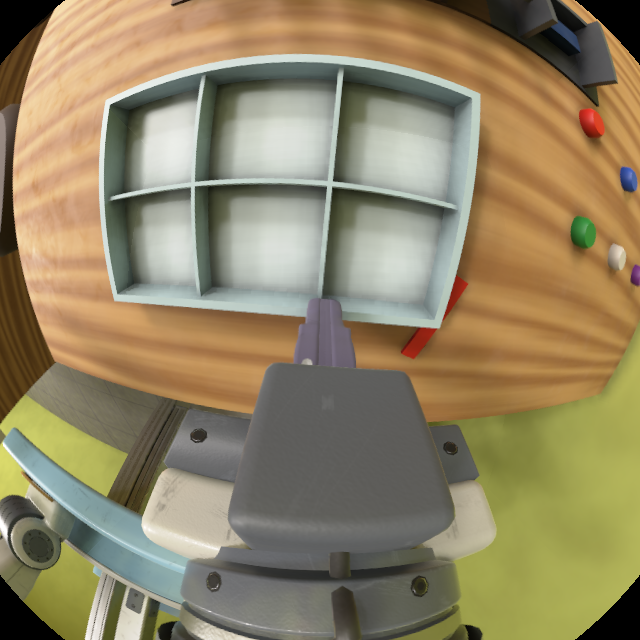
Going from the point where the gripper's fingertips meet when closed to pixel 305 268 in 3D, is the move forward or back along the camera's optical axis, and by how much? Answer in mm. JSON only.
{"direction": "forward", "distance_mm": 20}

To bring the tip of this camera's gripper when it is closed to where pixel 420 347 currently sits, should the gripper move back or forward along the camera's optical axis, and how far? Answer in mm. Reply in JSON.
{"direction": "forward", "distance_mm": 54}

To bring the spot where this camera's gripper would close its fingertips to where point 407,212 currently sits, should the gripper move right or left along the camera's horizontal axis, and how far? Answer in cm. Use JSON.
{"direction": "right", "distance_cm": 6.3}

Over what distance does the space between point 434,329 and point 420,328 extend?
15mm

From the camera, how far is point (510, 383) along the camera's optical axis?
0.837 feet

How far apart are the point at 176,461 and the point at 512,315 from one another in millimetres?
292

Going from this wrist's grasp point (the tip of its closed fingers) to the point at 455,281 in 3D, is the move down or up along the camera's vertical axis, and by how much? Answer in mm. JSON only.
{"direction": "up", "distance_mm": 26}

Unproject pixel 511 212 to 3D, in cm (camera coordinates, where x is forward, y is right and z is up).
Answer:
(15.9, 17.1, 9.6)

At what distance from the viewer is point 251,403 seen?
270 millimetres

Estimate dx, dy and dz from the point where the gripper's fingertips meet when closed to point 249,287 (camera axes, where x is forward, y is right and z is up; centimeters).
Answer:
(2.8, -6.1, 2.0)

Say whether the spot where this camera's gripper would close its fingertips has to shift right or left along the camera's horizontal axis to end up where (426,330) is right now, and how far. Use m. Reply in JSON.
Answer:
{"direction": "right", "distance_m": 0.096}

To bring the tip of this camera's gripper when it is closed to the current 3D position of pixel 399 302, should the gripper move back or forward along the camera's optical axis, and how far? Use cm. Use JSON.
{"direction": "forward", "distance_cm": 3.1}

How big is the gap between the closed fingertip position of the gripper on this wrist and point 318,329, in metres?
0.044

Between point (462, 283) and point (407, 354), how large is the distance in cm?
8.5

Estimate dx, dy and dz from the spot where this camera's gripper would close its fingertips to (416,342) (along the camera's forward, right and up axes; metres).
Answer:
(0.051, 0.088, -0.028)

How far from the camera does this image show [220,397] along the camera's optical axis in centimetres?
26.8

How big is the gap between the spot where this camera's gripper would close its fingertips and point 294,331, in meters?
0.061

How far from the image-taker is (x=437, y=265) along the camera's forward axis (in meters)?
0.175

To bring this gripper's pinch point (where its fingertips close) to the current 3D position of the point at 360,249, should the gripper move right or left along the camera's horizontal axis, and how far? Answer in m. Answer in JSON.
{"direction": "right", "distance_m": 0.028}

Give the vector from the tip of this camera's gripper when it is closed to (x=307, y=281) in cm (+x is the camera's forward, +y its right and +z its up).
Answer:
(2.5, -1.3, 2.4)
